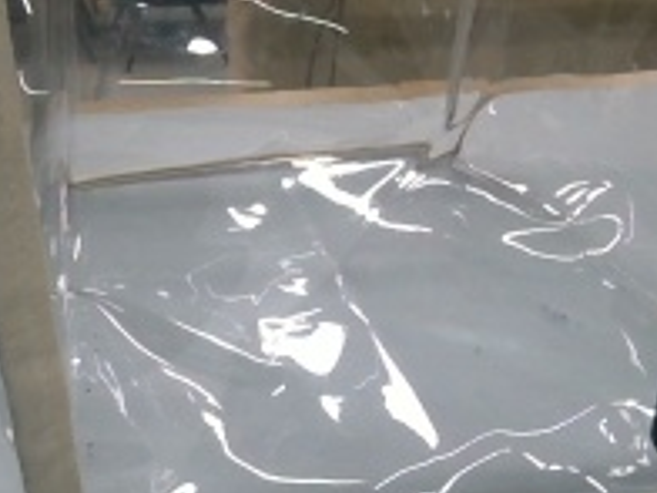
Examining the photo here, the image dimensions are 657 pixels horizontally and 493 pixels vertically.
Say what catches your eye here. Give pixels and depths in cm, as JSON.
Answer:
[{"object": "bag", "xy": [313, 357], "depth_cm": 23.3}]

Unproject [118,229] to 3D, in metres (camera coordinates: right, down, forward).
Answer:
(-0.088, -0.007, 0.299)

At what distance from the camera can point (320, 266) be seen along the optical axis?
0.285 meters

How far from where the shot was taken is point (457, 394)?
22.4 cm

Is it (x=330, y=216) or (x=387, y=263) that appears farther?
(x=330, y=216)

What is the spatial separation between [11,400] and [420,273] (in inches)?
7.61

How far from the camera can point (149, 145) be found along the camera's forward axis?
0.383 metres

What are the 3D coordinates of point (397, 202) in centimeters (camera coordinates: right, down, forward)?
(3.0, -1.9, 34.2)

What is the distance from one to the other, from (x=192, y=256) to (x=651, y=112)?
337 mm

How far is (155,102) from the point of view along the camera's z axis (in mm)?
444

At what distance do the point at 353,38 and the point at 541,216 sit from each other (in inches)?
8.53

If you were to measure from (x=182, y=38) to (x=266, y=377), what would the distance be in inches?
12.35

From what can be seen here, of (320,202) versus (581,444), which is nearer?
(581,444)

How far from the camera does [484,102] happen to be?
1.592 feet

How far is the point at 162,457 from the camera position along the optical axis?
0.189 m

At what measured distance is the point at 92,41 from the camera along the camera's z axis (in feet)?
1.488

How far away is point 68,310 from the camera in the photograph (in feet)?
0.802

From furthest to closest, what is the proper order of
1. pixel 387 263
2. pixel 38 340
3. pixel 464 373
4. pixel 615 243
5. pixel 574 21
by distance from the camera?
1. pixel 574 21
2. pixel 615 243
3. pixel 387 263
4. pixel 464 373
5. pixel 38 340
